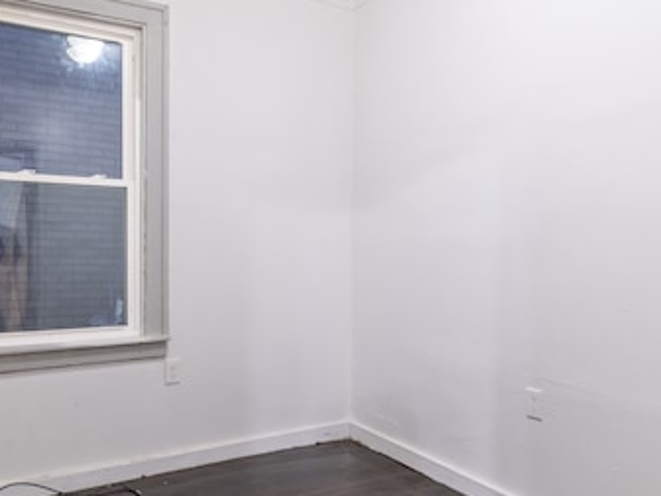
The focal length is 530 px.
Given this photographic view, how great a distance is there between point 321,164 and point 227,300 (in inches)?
37.9

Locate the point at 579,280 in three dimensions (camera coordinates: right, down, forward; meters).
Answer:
(0.90, 0.12, 2.03)

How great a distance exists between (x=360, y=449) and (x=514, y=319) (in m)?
1.24

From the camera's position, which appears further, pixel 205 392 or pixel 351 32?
pixel 351 32

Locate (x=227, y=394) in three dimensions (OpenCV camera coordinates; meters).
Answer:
(-0.55, 0.77, 2.74)

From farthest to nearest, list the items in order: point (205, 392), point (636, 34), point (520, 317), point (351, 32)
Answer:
1. point (351, 32)
2. point (205, 392)
3. point (520, 317)
4. point (636, 34)

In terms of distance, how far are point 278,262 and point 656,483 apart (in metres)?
1.87

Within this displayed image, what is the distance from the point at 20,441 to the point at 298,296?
152 cm

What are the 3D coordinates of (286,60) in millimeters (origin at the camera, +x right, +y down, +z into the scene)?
(-257, -1038, 2969)

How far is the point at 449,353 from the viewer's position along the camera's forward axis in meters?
2.55

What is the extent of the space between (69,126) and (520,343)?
7.26 ft

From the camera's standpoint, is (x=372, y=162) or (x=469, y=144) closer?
(x=469, y=144)

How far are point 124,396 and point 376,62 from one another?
7.29 ft

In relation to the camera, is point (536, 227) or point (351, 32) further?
point (351, 32)

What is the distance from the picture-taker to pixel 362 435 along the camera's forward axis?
120 inches

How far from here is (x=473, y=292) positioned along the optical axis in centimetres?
243

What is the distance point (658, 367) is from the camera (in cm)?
181

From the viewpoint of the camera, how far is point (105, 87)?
8.24ft

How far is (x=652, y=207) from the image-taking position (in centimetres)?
183

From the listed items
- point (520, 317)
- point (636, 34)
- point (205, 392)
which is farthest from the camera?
point (205, 392)

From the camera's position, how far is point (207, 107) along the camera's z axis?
8.88ft

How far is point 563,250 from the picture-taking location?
82.2 inches

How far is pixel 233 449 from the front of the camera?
273 cm
